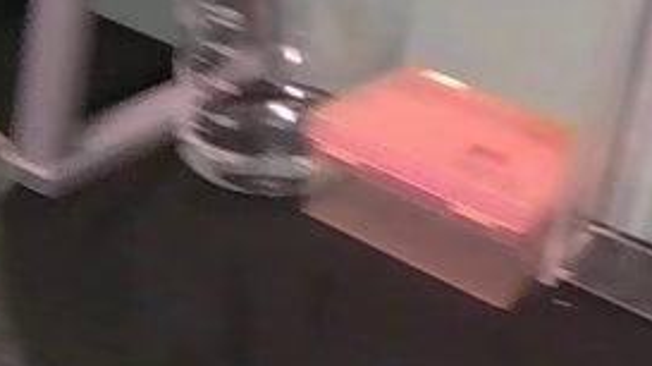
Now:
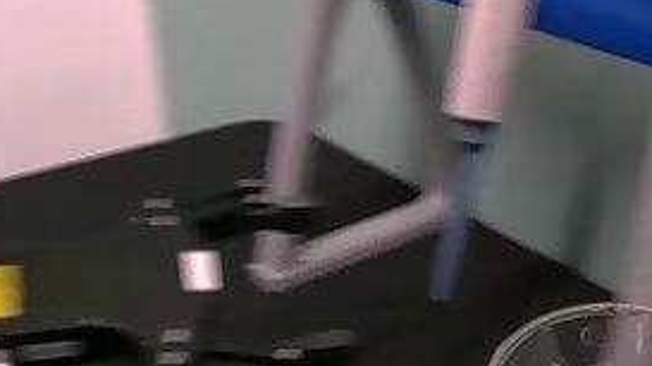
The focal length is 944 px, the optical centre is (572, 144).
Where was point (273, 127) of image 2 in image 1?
out of view
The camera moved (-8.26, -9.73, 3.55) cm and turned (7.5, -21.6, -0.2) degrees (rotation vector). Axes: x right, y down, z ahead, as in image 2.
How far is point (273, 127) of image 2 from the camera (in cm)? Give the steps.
Same point in image 1: out of view, so can't triangulate
Estimated depth ≈ 85.7 cm
